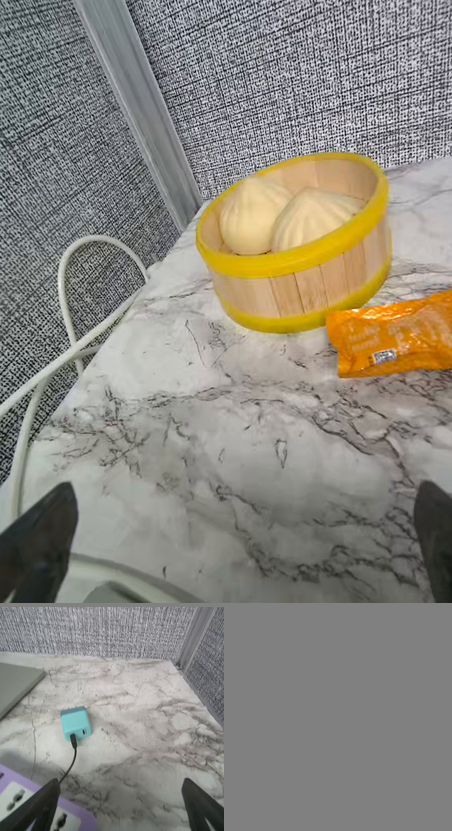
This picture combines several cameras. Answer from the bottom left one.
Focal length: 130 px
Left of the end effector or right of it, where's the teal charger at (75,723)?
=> Going by the photo, left.
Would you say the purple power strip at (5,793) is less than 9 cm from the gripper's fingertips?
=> no
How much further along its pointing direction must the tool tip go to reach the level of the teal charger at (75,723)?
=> The teal charger at (75,723): 0.100 m.
